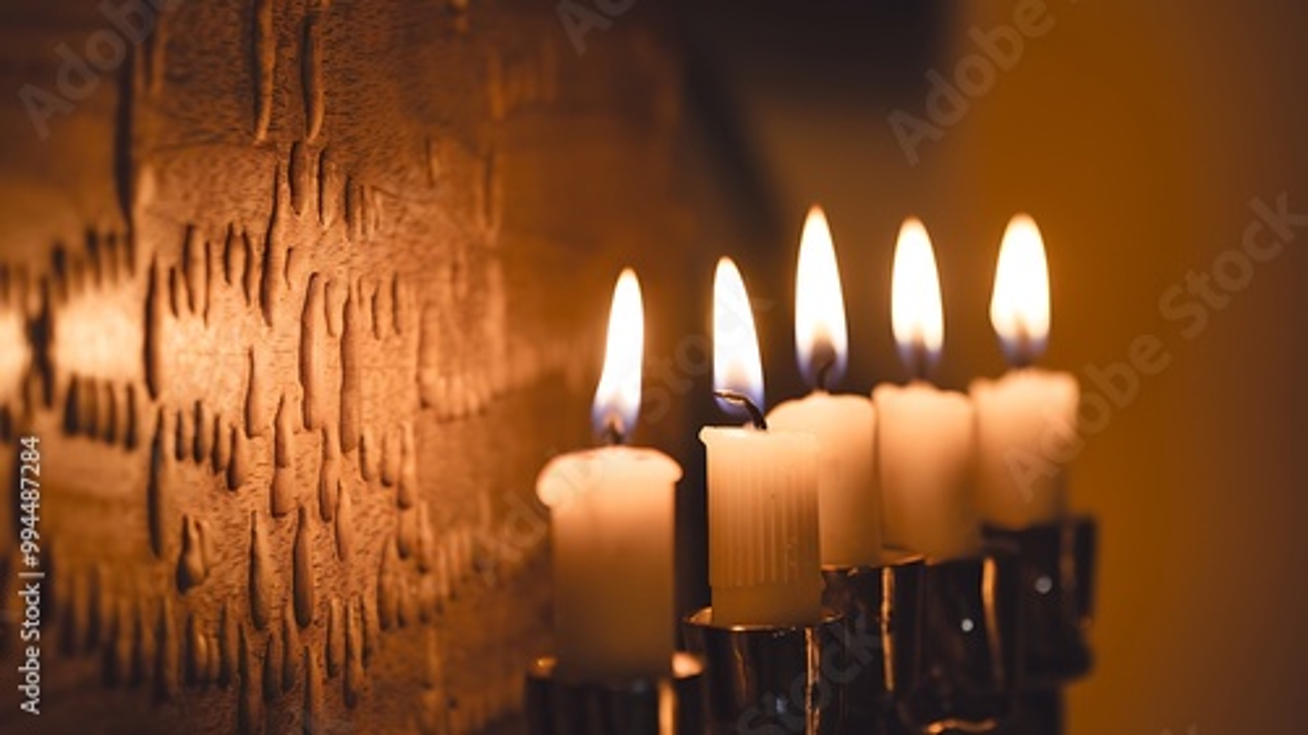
* **the lit candle located at (616,527) observed depth (cm):** 20.1
* **the candle flame located at (820,304) depth (from camera) (cm):** 25.6
* **the metal candle holder located at (616,702) z-depth (cm):** 19.8
